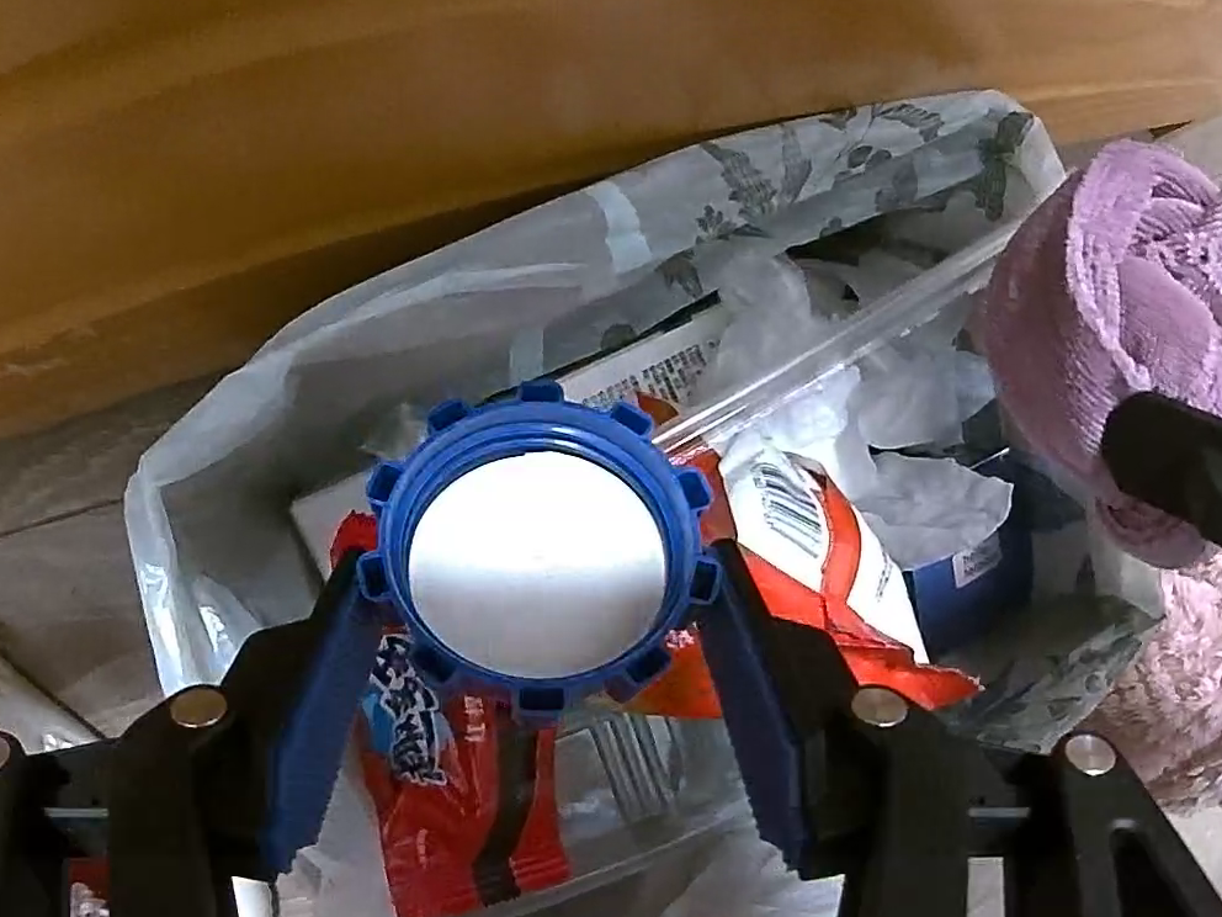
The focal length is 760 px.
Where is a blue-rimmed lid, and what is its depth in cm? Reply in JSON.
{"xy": [540, 566], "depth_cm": 11.3}
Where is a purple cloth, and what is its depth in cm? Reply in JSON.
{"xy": [1142, 276], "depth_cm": 9.8}
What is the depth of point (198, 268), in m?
0.148
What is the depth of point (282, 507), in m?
0.214
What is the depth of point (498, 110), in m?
0.125
